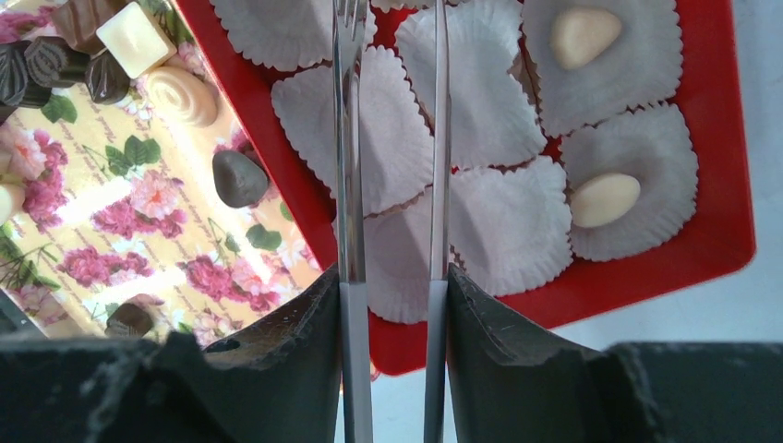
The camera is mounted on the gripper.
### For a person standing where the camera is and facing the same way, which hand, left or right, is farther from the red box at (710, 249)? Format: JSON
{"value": "left"}

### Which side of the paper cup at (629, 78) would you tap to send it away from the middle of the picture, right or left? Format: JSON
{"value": "left"}

